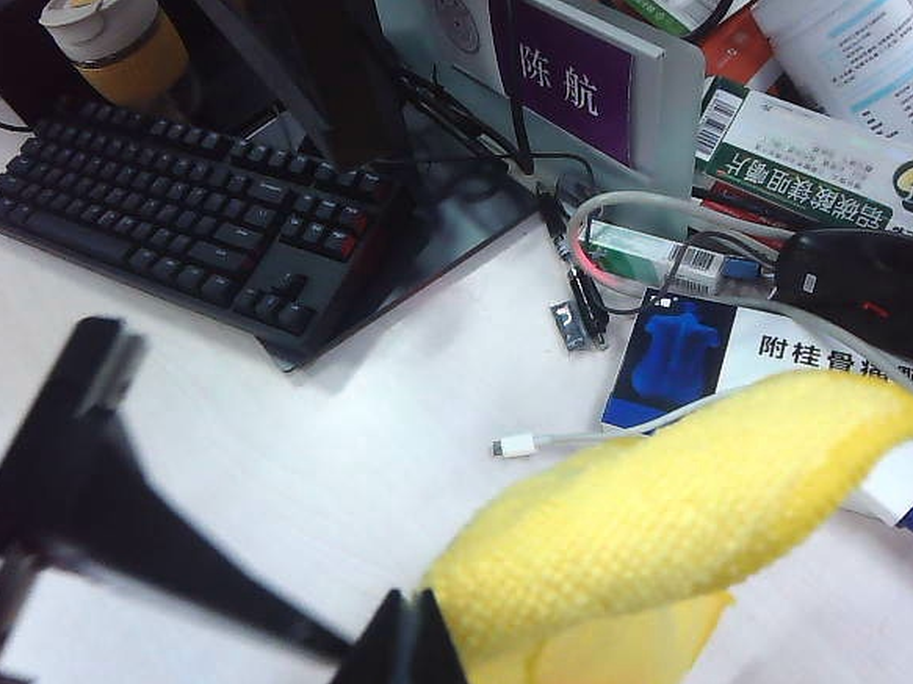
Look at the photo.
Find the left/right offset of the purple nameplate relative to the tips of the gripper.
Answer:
2.3 inches to the right
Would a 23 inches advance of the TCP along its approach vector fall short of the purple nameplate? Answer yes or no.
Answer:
no
